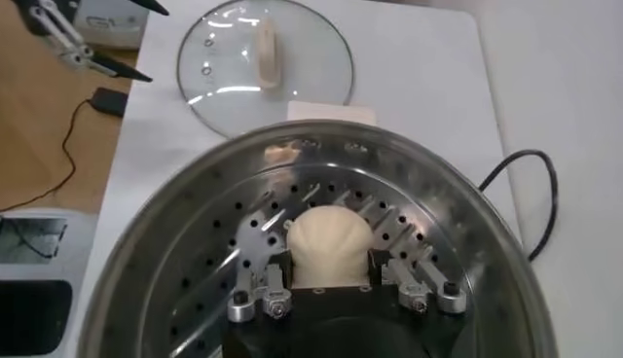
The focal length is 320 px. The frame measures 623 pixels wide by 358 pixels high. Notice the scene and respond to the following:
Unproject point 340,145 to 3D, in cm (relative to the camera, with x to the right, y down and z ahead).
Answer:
(2.2, -3.4, 27.7)

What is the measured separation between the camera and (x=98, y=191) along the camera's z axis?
1.139m

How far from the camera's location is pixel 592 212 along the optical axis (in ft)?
1.196

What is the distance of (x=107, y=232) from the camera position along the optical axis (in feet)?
1.368

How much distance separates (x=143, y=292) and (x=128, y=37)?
1.344 meters

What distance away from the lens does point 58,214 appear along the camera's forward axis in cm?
89.5

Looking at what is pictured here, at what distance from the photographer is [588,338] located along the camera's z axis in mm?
356

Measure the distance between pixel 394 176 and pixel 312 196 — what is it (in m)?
0.074

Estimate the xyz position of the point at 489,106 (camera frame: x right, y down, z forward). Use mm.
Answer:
(299, -134, 543)

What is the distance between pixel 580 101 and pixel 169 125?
1.796ft

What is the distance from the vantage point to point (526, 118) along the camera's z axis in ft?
1.550

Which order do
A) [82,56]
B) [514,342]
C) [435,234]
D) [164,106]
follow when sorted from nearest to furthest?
[514,342] → [435,234] → [82,56] → [164,106]

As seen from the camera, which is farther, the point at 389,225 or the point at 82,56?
the point at 82,56

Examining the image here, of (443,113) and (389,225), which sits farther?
(443,113)

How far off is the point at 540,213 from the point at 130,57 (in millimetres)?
1512

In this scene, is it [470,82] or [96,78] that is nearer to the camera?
[470,82]

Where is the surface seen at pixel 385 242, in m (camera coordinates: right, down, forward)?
(0.063, 0.051, 0.283)

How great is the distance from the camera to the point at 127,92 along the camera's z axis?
1.282 metres

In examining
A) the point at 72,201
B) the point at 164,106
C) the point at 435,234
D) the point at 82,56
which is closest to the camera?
the point at 435,234

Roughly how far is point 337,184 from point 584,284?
12.66 inches

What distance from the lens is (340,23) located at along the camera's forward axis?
561mm

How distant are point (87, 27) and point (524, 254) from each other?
5.093 ft

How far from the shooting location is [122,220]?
0.423 m
